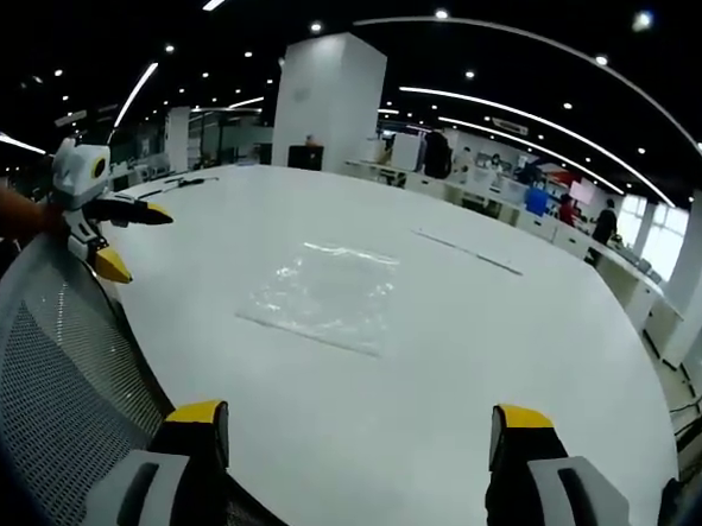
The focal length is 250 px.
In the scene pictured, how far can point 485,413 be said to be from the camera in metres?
0.181

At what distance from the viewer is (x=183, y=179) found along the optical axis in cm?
105.7

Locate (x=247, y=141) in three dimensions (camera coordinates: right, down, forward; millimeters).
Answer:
(-2102, -2516, 4405)

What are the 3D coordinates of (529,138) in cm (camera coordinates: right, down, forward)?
(370.6, -275.0, 383.0)

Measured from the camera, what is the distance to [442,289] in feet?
1.258

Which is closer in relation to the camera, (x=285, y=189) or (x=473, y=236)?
(x=473, y=236)

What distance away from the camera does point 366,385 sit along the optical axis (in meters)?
0.207

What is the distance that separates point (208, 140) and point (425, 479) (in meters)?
5.984

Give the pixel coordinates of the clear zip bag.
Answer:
[322, 296]

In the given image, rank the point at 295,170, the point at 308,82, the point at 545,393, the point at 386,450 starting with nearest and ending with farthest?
the point at 386,450, the point at 545,393, the point at 295,170, the point at 308,82

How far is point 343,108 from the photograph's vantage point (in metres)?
2.245

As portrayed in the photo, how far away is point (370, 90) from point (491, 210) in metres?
2.894

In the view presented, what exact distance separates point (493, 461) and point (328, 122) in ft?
8.575

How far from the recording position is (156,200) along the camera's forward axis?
720 millimetres

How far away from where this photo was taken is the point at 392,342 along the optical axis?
26.2 centimetres

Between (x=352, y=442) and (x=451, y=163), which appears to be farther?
(x=451, y=163)

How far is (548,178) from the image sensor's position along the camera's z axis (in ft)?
12.157

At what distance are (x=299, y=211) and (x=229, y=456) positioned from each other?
594mm
